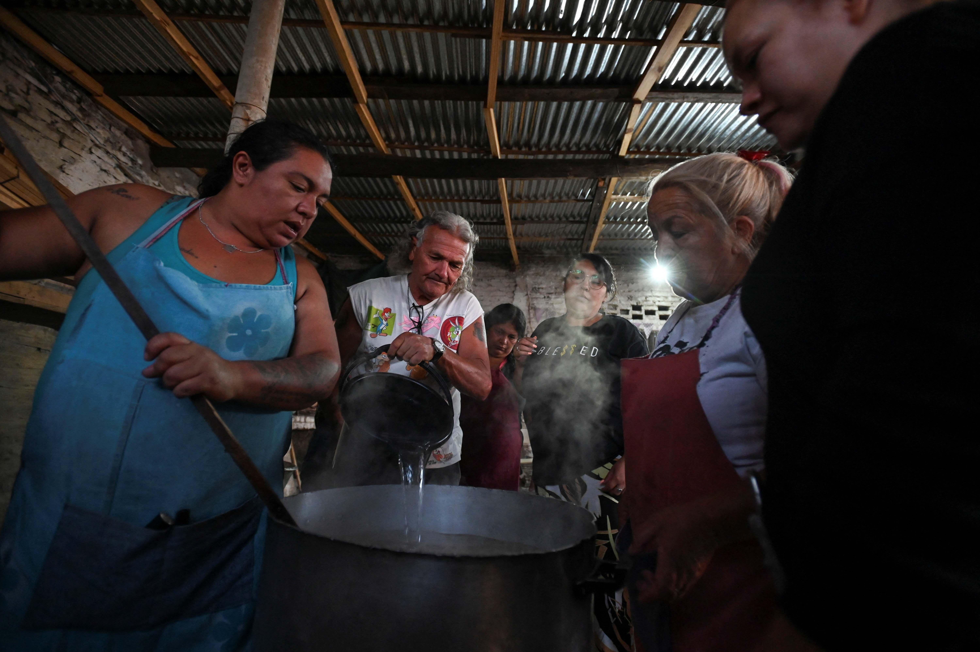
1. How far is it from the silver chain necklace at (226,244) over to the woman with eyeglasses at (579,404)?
Close to 128.2 cm.
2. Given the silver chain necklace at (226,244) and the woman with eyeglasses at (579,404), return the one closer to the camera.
The silver chain necklace is in front.
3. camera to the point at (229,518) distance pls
98.1 cm, roughly.
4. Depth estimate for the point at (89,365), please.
91.5 cm or so.
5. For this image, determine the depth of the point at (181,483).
Its depth is about 94.8 cm.
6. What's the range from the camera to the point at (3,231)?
The depth is 91.6 cm.
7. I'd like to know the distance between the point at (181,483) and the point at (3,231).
Looks like 52.0 cm.
